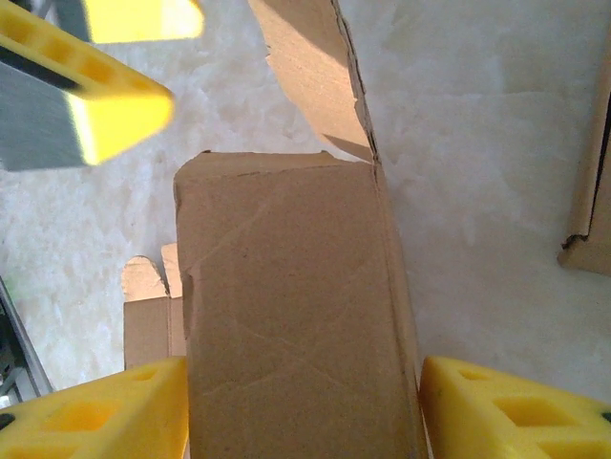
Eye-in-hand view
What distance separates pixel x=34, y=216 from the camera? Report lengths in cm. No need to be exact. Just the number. 46
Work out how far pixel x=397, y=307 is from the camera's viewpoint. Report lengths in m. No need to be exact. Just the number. 0.08
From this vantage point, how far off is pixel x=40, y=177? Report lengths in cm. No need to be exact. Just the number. 46
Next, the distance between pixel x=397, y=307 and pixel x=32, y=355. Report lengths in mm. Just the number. 481
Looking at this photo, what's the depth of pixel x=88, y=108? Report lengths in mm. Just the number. 122
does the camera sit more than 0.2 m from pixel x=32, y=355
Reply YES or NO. YES.
